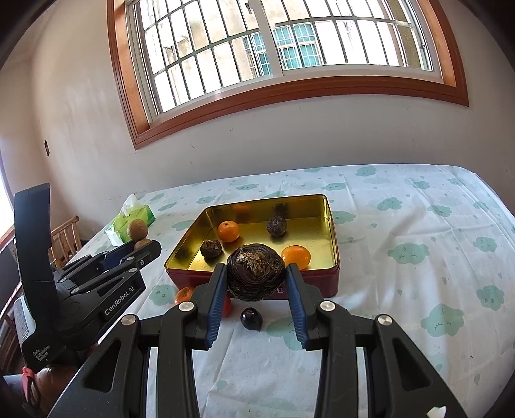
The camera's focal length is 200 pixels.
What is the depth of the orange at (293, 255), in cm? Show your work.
Actual span ≈ 4.1 cm
Edge pixels: (281, 252), (310, 261)
Apparent span = √((310 - 281)² + (261 - 252)²) = 30 px
Distance = focal length · actual span / apparent span = 200 · 4.1 / 30 = 27.3 cm
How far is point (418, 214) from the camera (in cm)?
28.7
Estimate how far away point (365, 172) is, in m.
0.480
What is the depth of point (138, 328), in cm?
6.2
